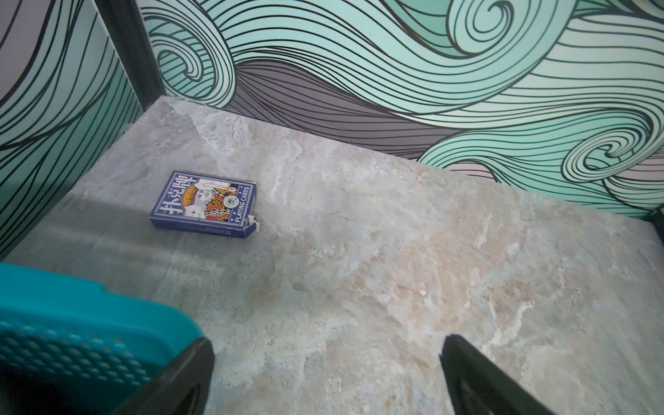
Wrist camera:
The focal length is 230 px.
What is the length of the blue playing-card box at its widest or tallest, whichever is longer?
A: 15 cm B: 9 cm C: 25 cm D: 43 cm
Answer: B: 9 cm
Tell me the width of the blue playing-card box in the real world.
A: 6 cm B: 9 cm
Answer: A: 6 cm
